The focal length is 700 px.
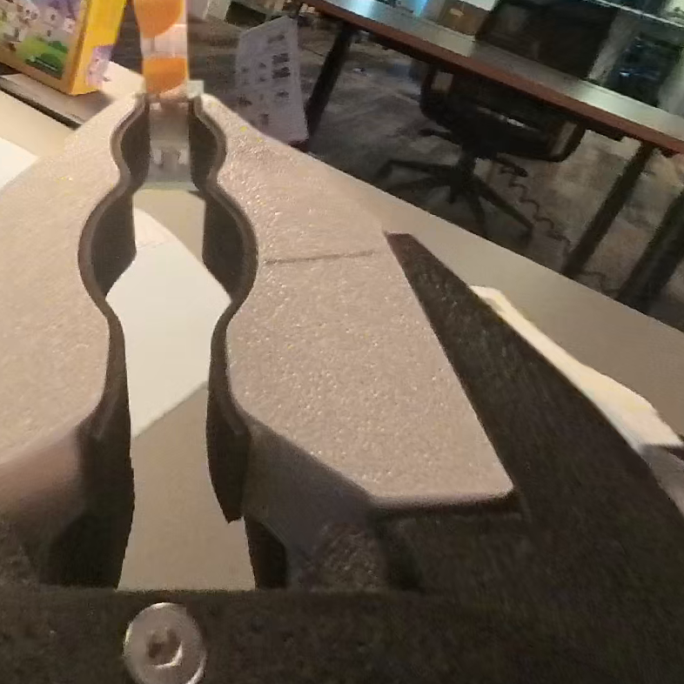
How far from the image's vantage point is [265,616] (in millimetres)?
59

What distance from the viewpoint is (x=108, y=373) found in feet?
0.246

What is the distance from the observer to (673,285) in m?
3.478

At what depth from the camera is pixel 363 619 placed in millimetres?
60

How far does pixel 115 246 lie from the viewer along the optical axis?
0.323ft

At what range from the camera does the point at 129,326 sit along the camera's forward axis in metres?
0.262
